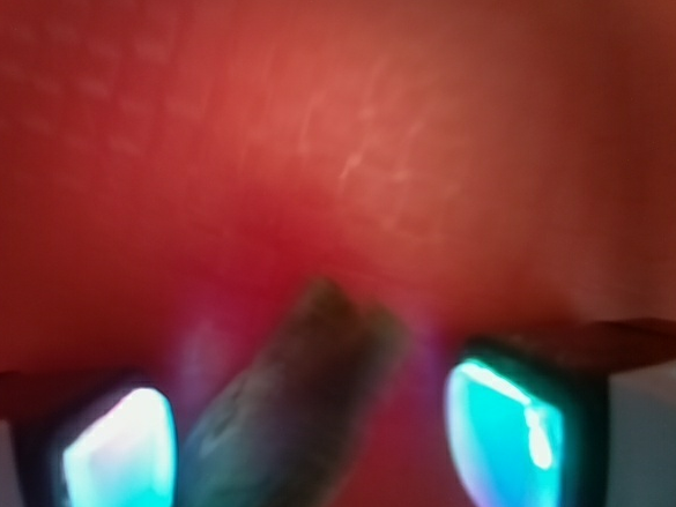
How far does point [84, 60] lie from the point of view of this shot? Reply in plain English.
The depth is 6.3 cm.

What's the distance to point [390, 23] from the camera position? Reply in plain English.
Its depth is about 6.6 cm.

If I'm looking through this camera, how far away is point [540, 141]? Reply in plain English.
Point [540, 141] sits about 6.9 cm away.

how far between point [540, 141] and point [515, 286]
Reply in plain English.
2.7 cm

